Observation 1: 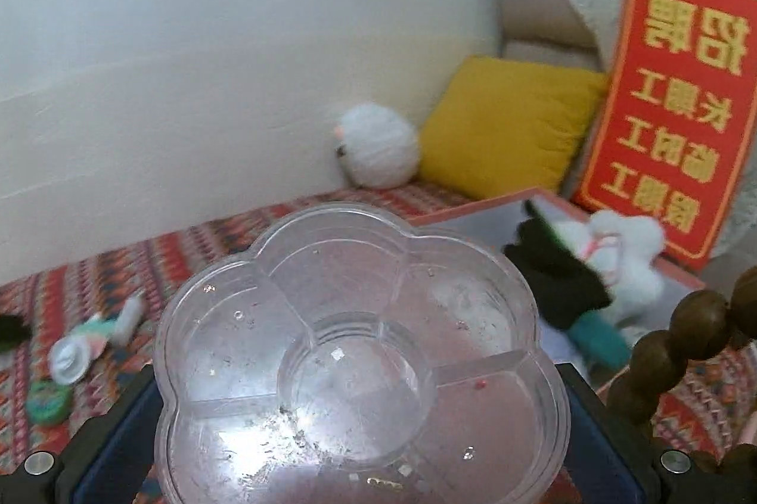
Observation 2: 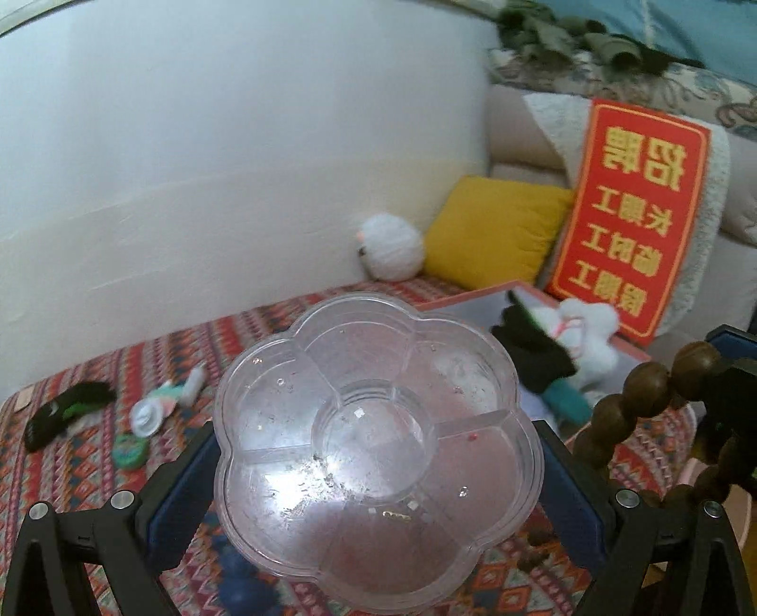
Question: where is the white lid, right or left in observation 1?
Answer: left

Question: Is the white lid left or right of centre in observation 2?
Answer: left

